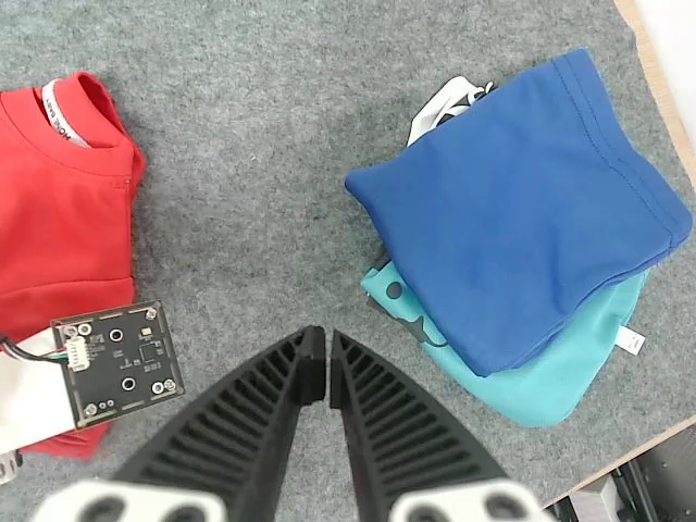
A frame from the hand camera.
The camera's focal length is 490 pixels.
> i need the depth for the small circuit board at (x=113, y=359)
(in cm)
The small circuit board at (x=113, y=359) sits about 17.9 cm away.
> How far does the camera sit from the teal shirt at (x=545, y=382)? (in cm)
Roughly 27.9 cm.
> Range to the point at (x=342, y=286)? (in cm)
It's 31.4 cm away.
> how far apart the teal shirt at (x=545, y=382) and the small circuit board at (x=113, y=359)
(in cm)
~22.2 cm
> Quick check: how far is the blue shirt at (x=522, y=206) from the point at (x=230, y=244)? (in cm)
I'd say 17.6 cm.
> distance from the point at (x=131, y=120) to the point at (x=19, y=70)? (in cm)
Roughly 6.8 cm in a straight line.
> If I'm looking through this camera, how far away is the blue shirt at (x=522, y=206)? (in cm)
The blue shirt at (x=522, y=206) sits about 28.7 cm away.
